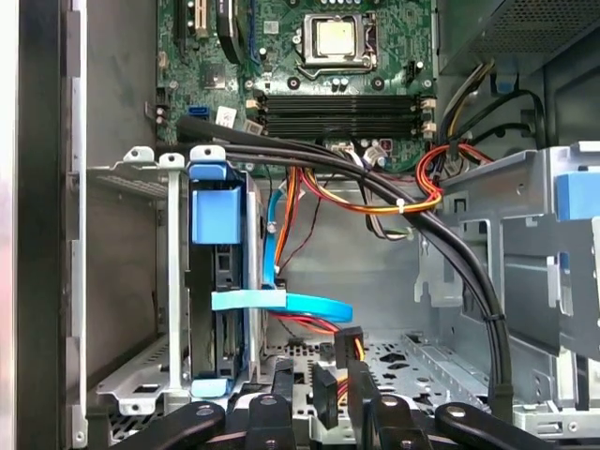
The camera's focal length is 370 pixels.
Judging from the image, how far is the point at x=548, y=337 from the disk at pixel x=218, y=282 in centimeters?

16.8cm

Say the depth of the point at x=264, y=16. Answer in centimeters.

32.7cm

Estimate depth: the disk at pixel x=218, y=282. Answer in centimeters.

18.5cm

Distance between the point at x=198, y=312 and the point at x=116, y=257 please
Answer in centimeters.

10.4cm

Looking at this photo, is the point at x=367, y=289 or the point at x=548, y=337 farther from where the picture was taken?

The point at x=367, y=289

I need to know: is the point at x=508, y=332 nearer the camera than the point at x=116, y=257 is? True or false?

True

